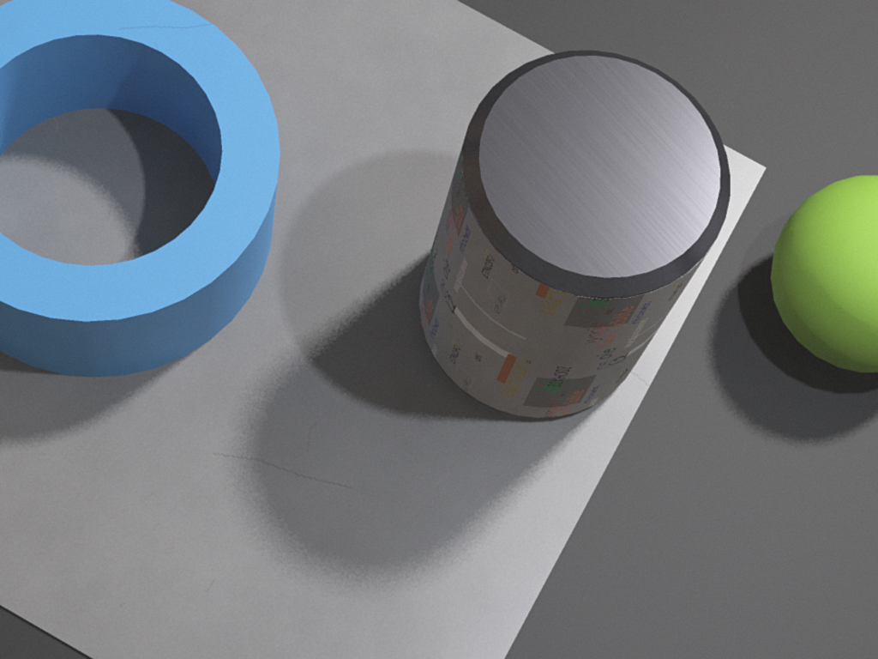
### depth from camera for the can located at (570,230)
49.5 centimetres

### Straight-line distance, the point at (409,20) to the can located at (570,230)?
17.0 centimetres

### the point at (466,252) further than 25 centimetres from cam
Yes

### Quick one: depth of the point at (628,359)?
55.9 centimetres

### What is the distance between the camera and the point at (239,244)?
54.9 centimetres

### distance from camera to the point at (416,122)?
62.5 centimetres

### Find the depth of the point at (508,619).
56.8 centimetres

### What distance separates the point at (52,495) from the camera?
56.5 centimetres

